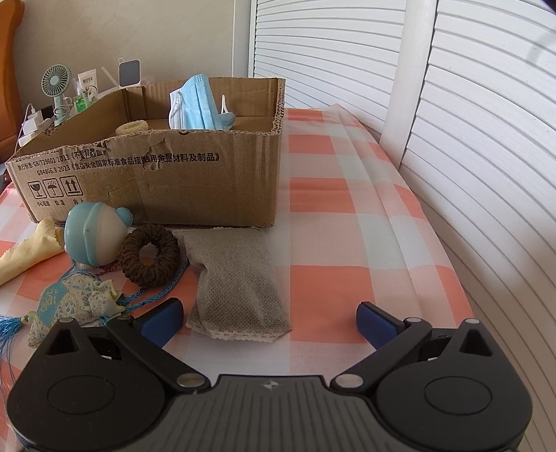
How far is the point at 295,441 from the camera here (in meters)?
0.04

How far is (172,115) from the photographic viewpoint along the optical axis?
0.27 m

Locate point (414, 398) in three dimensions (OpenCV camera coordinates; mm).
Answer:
(31, 38, 45)

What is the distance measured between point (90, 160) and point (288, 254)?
0.16 meters

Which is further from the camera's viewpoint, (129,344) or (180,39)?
(180,39)

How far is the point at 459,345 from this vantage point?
0.06 m

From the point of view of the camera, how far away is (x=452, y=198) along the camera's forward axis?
27.7 centimetres

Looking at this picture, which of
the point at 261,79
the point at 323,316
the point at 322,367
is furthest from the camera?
the point at 261,79

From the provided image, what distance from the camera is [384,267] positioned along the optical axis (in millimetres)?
176

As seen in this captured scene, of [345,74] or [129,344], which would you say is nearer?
[129,344]

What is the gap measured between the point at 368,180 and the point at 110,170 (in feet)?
0.77

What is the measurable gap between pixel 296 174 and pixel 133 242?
16.9 cm

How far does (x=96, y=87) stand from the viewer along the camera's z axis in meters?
0.53

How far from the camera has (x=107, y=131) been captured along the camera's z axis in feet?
1.03

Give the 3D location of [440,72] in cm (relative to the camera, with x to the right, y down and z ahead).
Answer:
(19.5, -18.6, 23.8)

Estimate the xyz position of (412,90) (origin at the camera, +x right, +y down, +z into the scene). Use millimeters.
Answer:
(176, -180, 287)

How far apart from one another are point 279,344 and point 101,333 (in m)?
0.09

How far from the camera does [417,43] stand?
9.71 inches

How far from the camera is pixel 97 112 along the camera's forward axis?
0.929ft

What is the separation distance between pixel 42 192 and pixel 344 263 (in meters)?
0.26

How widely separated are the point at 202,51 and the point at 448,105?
895 mm

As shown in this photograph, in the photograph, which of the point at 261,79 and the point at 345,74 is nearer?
the point at 261,79

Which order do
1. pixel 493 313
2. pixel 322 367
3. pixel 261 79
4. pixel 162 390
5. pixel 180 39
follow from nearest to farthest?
pixel 162 390 → pixel 322 367 → pixel 493 313 → pixel 261 79 → pixel 180 39
